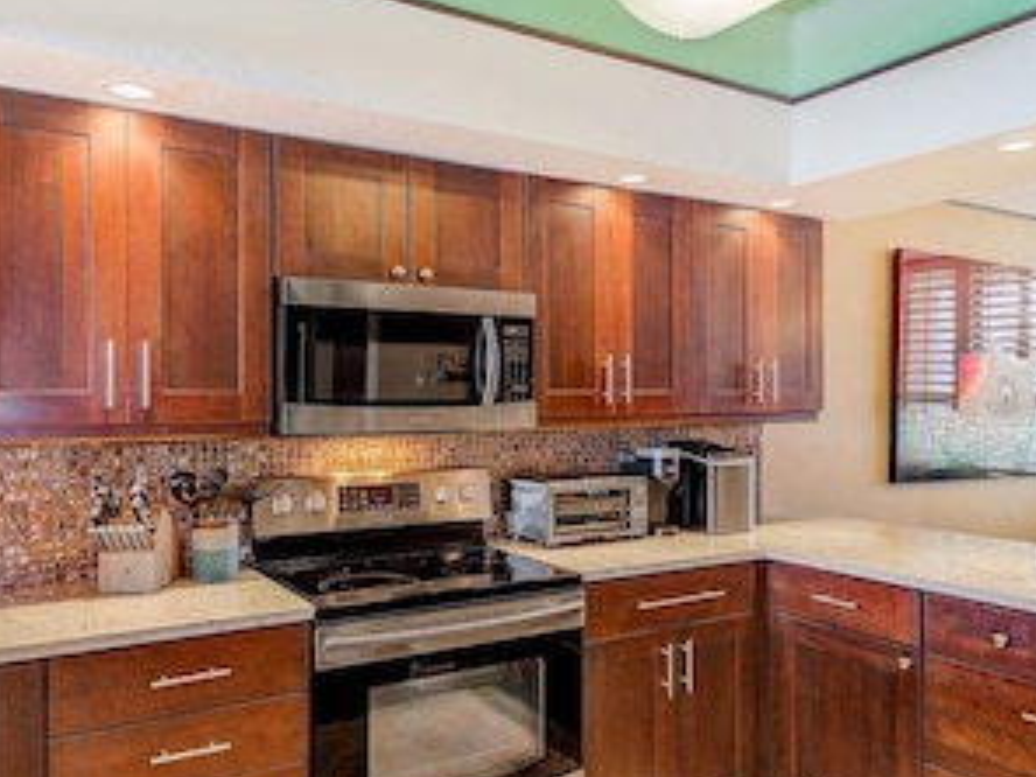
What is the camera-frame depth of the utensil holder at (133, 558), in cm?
231.4
